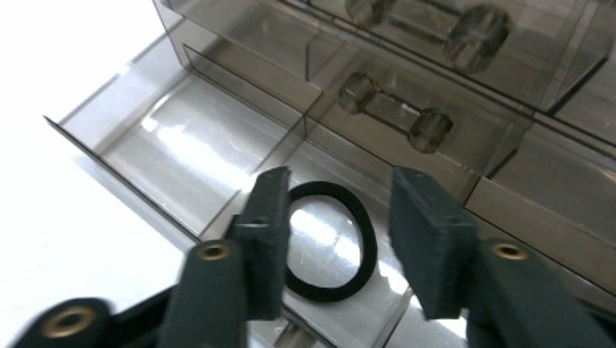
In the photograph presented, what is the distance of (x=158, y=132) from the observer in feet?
0.550

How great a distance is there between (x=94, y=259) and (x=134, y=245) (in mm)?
16

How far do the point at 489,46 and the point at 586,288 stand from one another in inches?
4.52

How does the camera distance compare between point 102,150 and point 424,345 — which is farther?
point 102,150

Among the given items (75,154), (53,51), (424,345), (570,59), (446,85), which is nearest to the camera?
(570,59)

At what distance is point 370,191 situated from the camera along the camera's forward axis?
0.499ft

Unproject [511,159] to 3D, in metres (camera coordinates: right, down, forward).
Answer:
(0.059, -0.004, 0.099)

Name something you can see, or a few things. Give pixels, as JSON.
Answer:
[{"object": "black hair tie", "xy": [330, 239]}]

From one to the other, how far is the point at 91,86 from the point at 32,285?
0.101 metres

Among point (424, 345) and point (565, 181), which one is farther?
point (424, 345)

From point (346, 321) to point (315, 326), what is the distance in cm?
1.1

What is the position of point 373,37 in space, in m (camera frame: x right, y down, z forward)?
(0.019, -0.039, 0.097)

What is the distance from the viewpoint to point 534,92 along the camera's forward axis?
80mm

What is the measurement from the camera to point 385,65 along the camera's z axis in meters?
0.101

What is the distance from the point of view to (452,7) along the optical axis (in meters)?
0.074

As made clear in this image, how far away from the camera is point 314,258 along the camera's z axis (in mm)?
139

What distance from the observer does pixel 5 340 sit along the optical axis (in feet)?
0.416

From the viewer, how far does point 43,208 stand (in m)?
0.150
